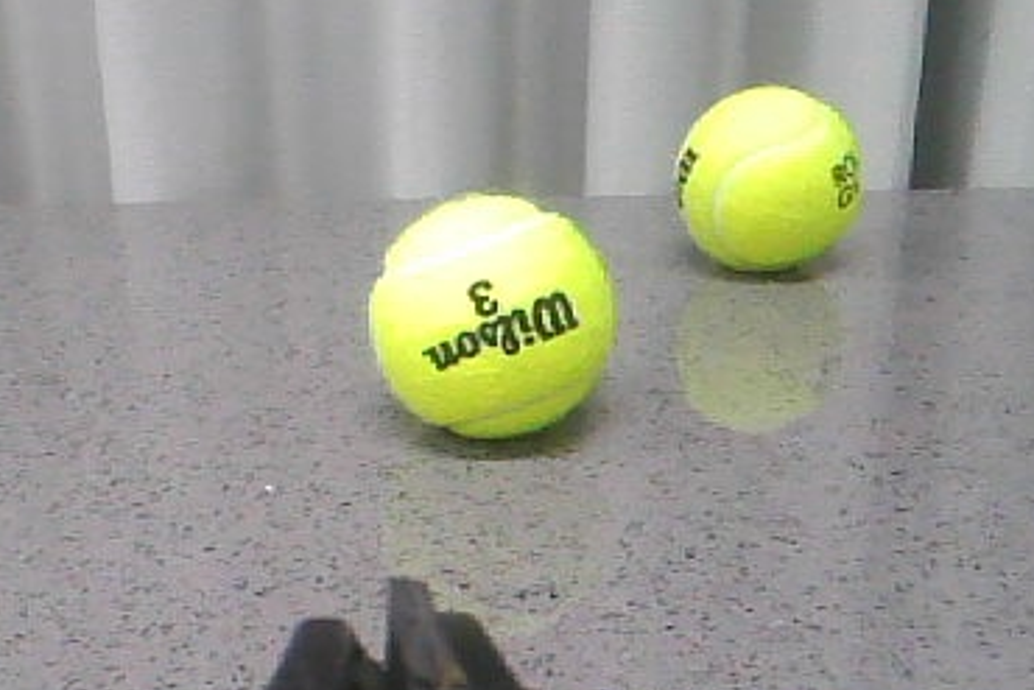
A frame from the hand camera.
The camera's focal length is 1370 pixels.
How wide is the ball at (496, 314) where the fingers would close on it?
A: 4.3 inches
B: 2.8 inches
C: 1.8 inches
D: 1.2 inches
B
Depth estimate for the ball at (496, 314), please.
A: 28.7 inches
B: 14.7 inches
B
